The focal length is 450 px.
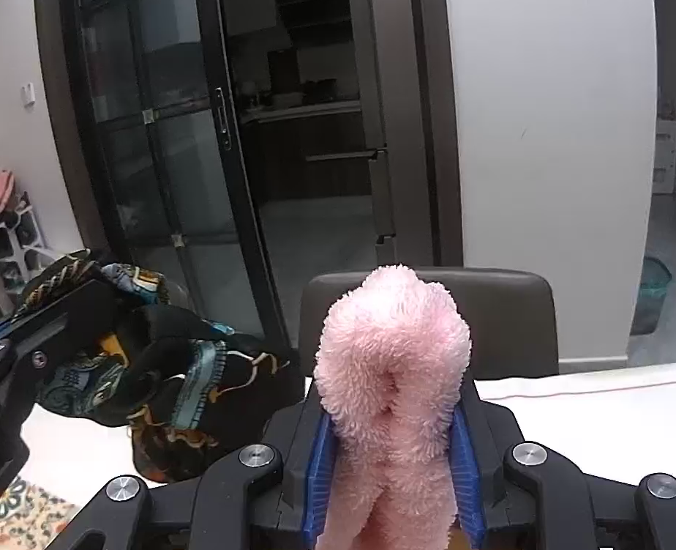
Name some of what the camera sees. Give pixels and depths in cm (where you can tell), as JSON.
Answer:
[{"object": "dark-framed glass sliding door", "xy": [150, 77]}, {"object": "pink towel", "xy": [395, 377], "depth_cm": 9.6}]

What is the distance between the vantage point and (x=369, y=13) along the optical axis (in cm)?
129.9

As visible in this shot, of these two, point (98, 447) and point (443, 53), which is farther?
point (443, 53)

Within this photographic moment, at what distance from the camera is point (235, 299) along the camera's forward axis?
1865 mm

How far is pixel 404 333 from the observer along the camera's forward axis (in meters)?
0.09

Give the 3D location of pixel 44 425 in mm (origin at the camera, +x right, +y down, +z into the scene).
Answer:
(-481, 246, 589)

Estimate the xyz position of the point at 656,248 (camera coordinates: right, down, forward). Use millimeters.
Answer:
(1833, -133, 2140)

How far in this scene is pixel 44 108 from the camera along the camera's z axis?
150.7 cm

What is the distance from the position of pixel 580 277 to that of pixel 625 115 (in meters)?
0.53

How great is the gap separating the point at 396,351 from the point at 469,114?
1200 mm

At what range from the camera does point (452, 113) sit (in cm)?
116.0

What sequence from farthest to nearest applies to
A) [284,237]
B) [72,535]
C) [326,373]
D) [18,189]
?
[284,237], [18,189], [326,373], [72,535]

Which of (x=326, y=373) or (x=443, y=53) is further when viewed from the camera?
(x=443, y=53)

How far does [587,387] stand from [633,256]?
3.097 ft

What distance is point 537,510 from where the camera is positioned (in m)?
0.06

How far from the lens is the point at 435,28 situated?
1.06 meters

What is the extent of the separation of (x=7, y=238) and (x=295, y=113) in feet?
7.36

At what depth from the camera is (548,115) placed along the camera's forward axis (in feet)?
3.56
